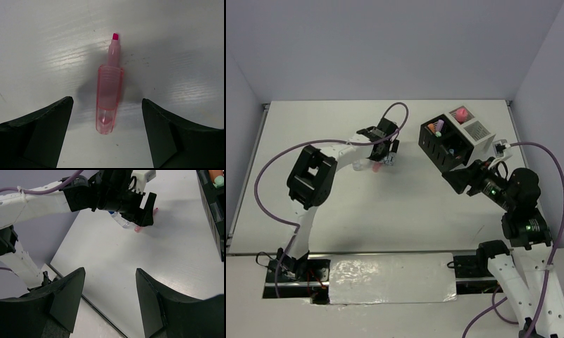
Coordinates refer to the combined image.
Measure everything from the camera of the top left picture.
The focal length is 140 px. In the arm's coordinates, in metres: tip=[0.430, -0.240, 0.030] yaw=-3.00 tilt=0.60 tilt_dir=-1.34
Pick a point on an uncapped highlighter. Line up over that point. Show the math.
Uncapped highlighter: pixel (108, 101)
Going straight down, the gripper lands at: (106, 99)
Gap right in the image ≈ 0.002 m
Gap up in the image ≈ -0.003 m
Image right, in the arm's axes = (cos(yaw), sin(yaw)) = (cos(-3.00), sin(-3.00)) = (-0.990, -0.141)
Image up, in the arm's axes = (-sin(yaw), cos(yaw)) = (0.141, -0.990)
Move = gap right · image right + gap up · image up = 0.002 · (-0.990, -0.141) + (-0.003) · (0.141, -0.990) = (-0.002, 0.003) m
Goal = tip + move = (0.430, -0.240) + (-0.002, 0.003) = (0.428, -0.237) m
Distance to move = √((-0.002)² + 0.003²) = 0.004 m
Already lined up (within 0.02 m)? 0.004 < 0.02, so yes
